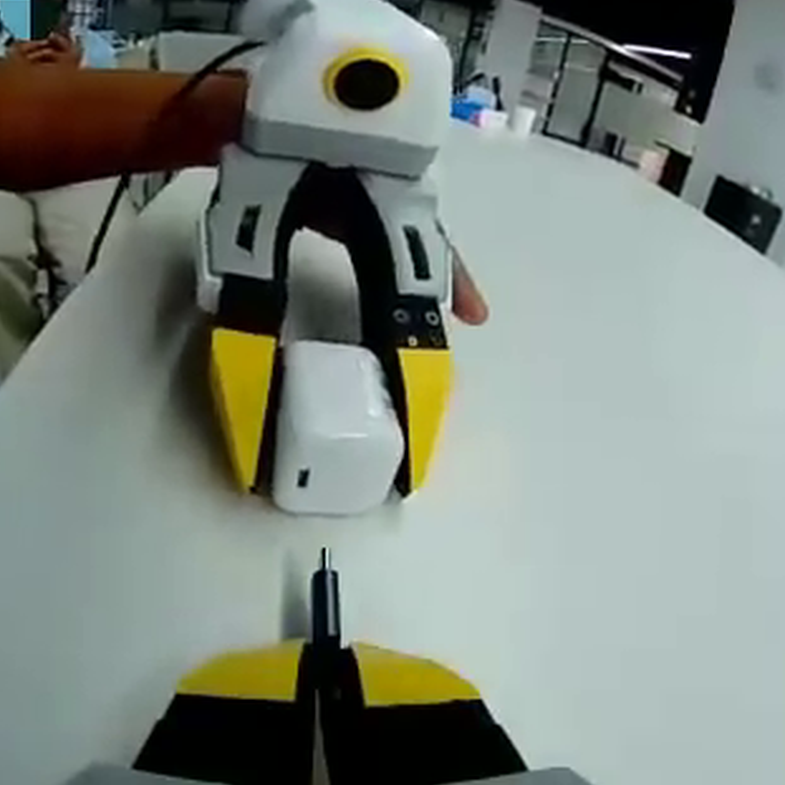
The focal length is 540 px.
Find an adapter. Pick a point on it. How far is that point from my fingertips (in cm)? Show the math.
Where the fingertips would meet: at (367, 639), depth ~ 12.8 cm
Adapter: at (336, 432), depth ~ 15.3 cm
Ahead = object depth - fingertip depth = 15.3 - 12.8 = 2.5 cm
Right of the fingertips ~ -0.7 cm
Down from the fingertips ~ -5.2 cm
Total distance = sqrt(ahead**2 + right**2 + down**2) = sqrt(2.5**2 + (-0.7)**2 + (-5.2)**2) = 5.8 cm
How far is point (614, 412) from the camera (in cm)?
24.3
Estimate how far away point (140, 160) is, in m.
0.279
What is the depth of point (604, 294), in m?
0.375
